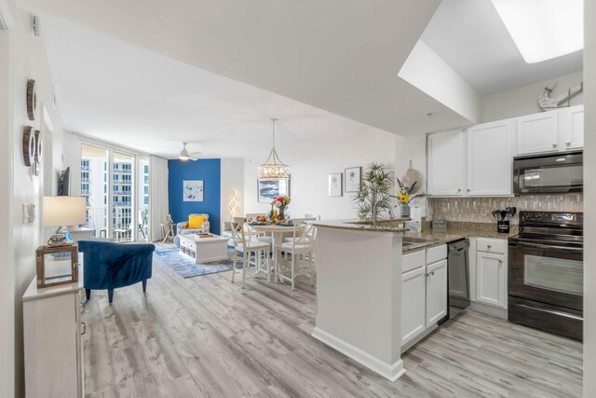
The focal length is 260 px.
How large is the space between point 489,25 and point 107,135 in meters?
6.75

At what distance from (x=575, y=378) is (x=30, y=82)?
4.34 metres

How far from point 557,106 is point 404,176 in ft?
5.86

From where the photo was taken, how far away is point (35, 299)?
56.8 inches

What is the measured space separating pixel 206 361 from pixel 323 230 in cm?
147

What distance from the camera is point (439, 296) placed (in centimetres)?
258

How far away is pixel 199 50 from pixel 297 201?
519 centimetres

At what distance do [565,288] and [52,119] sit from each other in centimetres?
577

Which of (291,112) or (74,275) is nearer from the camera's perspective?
(74,275)

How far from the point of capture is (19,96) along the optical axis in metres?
1.50

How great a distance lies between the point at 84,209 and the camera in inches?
106

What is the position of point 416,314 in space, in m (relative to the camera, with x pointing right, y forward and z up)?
(1.03, 2.28, -1.00)

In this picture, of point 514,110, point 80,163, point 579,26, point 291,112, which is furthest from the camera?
point 80,163

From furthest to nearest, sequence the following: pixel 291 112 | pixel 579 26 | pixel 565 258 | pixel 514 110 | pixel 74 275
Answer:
pixel 291 112
pixel 514 110
pixel 565 258
pixel 579 26
pixel 74 275

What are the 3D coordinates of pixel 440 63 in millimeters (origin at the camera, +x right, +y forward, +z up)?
(1397, 2588, 1328)

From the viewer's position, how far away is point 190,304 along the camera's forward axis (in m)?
3.29

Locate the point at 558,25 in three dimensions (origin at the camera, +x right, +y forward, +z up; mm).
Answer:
(2019, 2041, 1343)

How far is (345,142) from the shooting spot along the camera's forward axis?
18.4 feet

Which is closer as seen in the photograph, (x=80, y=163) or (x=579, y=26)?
(x=579, y=26)

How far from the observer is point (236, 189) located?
8648 millimetres

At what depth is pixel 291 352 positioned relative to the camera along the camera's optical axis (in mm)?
2254

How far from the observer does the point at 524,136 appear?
2.95 m

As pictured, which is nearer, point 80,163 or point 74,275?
point 74,275
